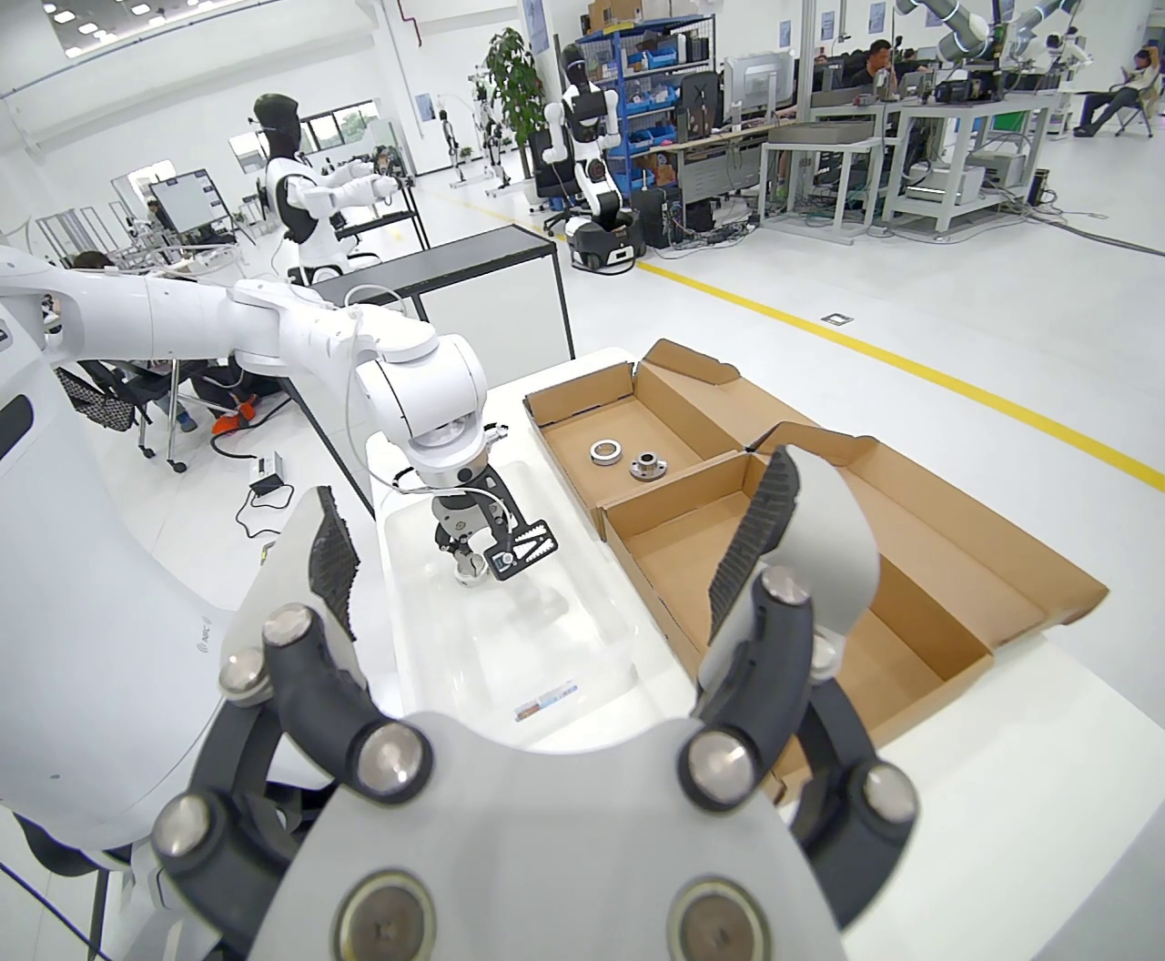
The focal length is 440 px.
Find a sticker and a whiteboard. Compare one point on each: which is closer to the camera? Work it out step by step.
Sticker: pixel (568, 689), depth ≈ 44.2 cm
Whiteboard: pixel (192, 201), depth ≈ 405.4 cm
Compare the depths: 44.2 < 405.4
Closer to the camera: sticker
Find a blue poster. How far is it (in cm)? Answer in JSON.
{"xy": [535, 31], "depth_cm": 430.5}
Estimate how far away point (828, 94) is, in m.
3.643
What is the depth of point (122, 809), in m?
0.305
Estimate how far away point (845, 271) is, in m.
2.863
